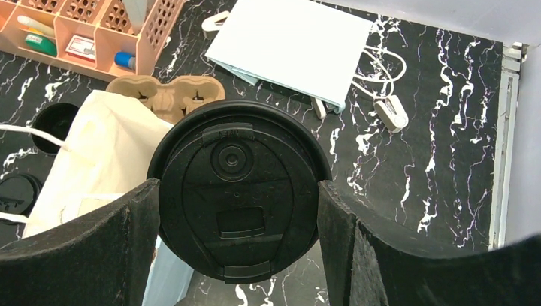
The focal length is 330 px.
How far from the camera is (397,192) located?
0.580 m

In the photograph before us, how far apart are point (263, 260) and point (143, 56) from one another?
1.757 ft

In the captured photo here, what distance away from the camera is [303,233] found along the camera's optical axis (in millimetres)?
147

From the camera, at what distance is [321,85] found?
0.587 m

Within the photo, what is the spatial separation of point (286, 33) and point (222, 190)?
545 mm

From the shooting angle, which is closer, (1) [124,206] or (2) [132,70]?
(1) [124,206]

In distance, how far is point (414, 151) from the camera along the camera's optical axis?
60.2 centimetres

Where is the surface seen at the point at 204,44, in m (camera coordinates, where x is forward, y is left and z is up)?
(0.652, 0.134, 0.220)

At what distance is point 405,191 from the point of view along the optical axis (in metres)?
0.581

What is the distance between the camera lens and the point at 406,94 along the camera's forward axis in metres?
0.634

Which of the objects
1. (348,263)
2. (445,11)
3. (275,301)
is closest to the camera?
(348,263)

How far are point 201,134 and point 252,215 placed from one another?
0.138ft

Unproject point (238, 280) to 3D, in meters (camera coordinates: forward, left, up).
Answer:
(0.150, 0.015, -0.059)

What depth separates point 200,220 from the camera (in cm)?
14.3

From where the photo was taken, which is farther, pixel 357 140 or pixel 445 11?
pixel 445 11

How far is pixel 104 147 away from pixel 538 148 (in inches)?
26.90

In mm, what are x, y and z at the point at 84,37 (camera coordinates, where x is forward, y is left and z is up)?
(597, 354, 220)

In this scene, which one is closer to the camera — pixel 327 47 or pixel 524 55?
pixel 327 47

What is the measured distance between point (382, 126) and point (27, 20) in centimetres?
66.4

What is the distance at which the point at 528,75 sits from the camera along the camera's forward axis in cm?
65.6

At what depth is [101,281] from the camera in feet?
0.282

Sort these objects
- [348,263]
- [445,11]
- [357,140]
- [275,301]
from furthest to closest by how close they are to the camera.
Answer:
1. [445,11]
2. [357,140]
3. [275,301]
4. [348,263]

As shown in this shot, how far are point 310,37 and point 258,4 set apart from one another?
128 mm
